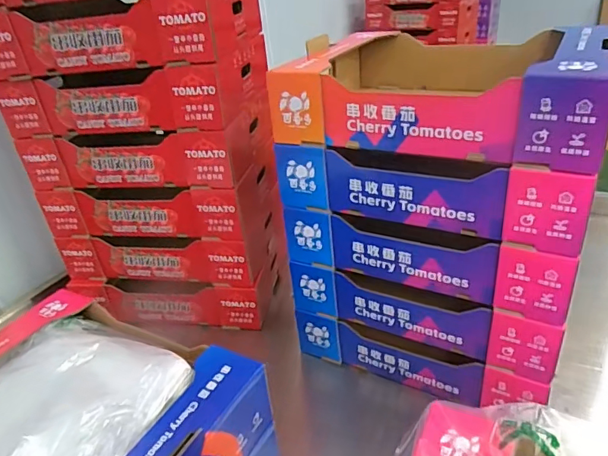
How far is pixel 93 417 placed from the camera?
0.475 metres

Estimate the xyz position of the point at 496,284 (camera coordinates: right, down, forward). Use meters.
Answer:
(0.243, 0.071, 0.608)

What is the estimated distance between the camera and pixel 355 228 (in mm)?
691

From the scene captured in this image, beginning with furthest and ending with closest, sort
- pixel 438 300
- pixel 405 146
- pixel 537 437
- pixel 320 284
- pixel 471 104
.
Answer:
pixel 320 284
pixel 438 300
pixel 405 146
pixel 471 104
pixel 537 437

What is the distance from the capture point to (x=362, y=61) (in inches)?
33.81

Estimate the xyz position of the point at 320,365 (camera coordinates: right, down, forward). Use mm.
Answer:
(31, 250, 870)

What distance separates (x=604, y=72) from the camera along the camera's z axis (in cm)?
46.0

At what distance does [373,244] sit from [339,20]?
66.99 inches

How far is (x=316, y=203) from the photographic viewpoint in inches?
27.32

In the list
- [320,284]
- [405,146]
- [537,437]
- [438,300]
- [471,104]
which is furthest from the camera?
[320,284]

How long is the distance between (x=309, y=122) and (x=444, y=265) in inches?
10.36

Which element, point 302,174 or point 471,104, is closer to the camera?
point 471,104

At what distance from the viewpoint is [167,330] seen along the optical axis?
0.994 m

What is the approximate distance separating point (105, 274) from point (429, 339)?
649 mm

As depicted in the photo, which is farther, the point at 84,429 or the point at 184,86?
the point at 184,86

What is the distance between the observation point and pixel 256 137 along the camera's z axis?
0.891 m

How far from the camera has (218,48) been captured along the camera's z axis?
2.287 feet

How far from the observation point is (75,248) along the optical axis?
37.47 inches

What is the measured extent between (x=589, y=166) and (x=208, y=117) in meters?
0.516

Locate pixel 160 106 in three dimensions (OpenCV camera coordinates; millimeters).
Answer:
(-227, -191, 737)

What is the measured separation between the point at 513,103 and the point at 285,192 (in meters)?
0.335

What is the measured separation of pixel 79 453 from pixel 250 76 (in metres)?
0.653
